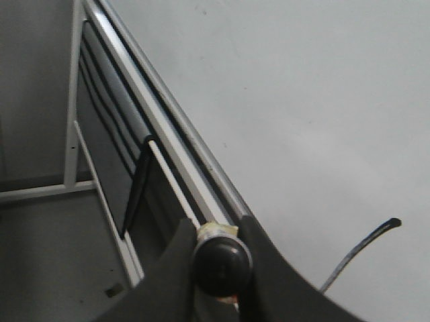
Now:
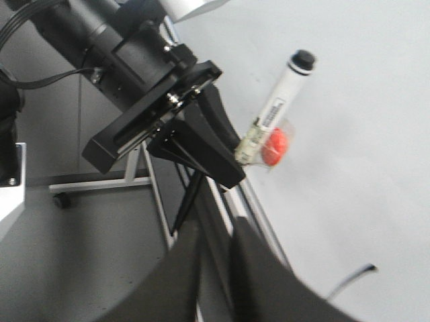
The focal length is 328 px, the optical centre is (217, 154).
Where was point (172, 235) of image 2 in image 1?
[122, 237]
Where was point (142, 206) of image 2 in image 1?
[88, 214]
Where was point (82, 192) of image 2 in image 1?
[16, 203]
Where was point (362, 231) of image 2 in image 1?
[370, 173]
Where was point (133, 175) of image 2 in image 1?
[74, 179]
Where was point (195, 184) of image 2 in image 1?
[144, 169]
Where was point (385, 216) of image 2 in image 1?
[404, 143]
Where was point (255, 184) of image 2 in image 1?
[217, 149]
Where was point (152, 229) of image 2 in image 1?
[101, 237]
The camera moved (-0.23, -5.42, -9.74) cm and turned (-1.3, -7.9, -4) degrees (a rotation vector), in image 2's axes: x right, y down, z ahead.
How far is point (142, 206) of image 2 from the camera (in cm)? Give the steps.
In image 1: (88, 214)
Lens distortion: small
Without the rotation = (88, 214) rotated by (1.3, 7.9, 4) degrees = (135, 197)
Parallax in y = 197 - 206 = -9 px, too small to triangulate
Depth by eye ≈ 135.8 cm
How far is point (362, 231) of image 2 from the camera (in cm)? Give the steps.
In image 1: (370, 173)
Lens distortion: small
Without the rotation = (370, 173) rotated by (1.3, 7.9, 4) degrees = (427, 180)
Parallax in x = 427 - 362 = 65 px
Pixels from centre = 427 - 217 = 210 px
Depth = (focal length · move right - pixels from centre · move ahead) / parallax = (328 · (-0.23) - 210 · (-9.74)) / 65 = (-75.44 - (-2045.4)) / 65 = 1969.96 / 65 = 30.3 cm
